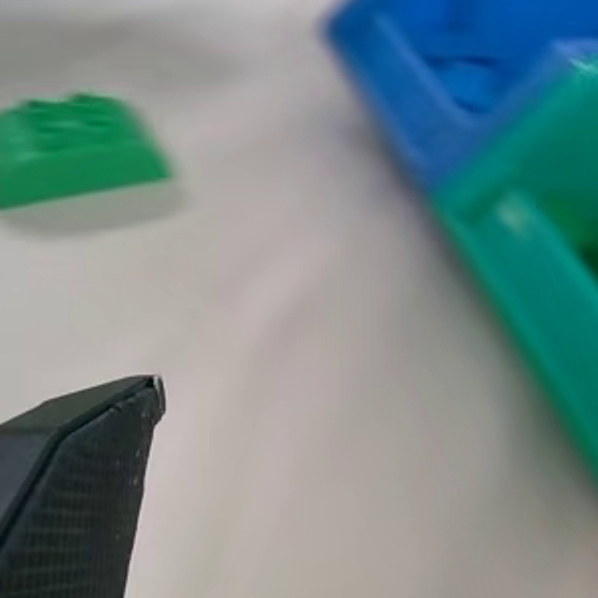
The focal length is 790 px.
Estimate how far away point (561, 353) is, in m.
0.219
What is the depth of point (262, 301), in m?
0.258
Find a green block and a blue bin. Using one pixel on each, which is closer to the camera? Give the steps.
Green block: at (82, 142), depth ≈ 26.9 cm
Blue bin: at (445, 36), depth ≈ 34.3 cm
Compare the depths: 26.9 < 34.3
Closer: green block
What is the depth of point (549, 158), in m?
0.253
